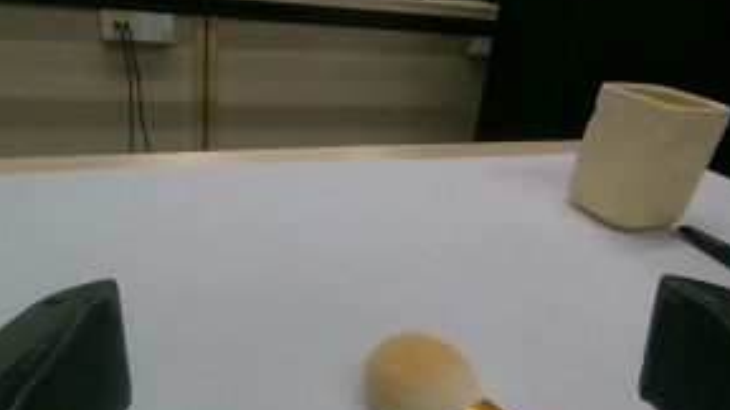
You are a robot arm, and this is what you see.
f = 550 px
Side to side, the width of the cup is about 9.9 cm.
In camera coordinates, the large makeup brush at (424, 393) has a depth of 23.2 cm.
